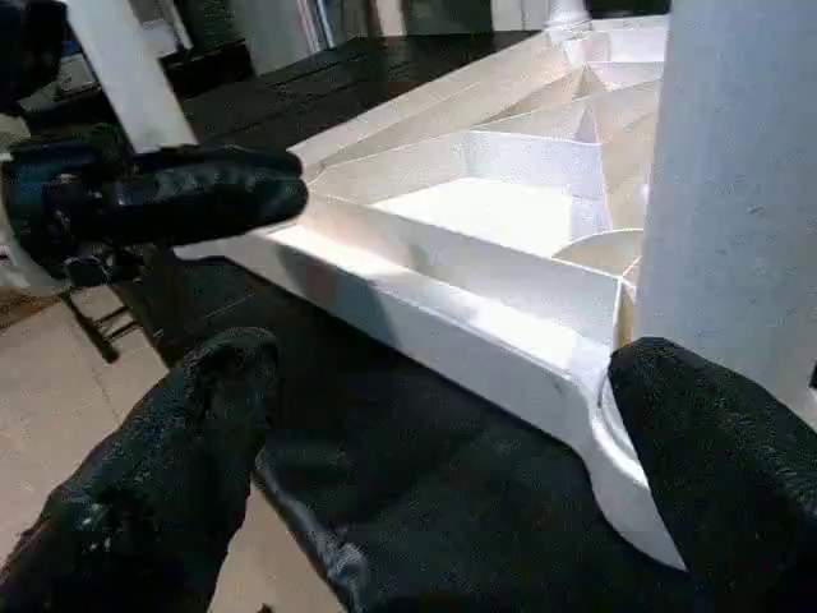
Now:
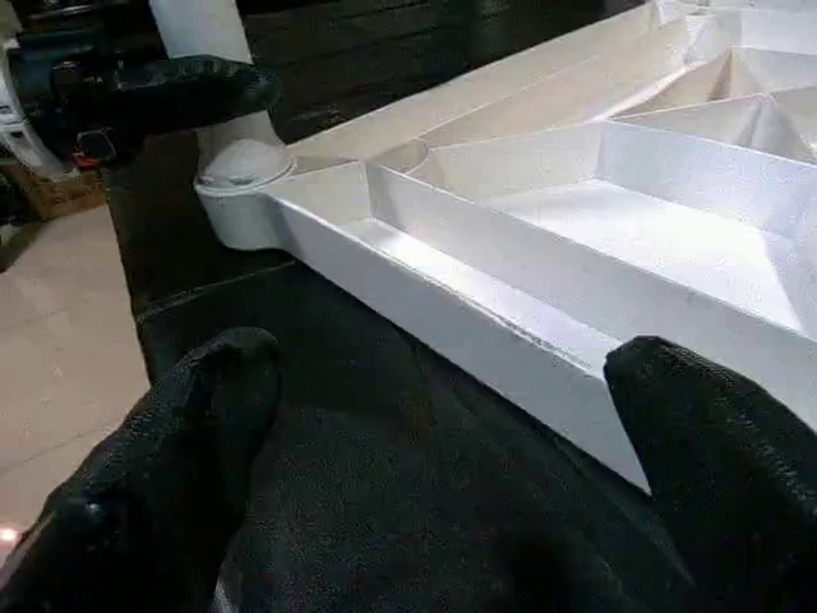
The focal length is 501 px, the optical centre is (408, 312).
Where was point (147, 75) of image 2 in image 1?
moved
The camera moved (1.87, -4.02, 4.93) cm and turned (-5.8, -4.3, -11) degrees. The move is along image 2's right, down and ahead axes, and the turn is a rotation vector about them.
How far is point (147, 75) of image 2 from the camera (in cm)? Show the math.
Same point in image 1: it moved, so can't triangulate
Depth: about 21.8 cm
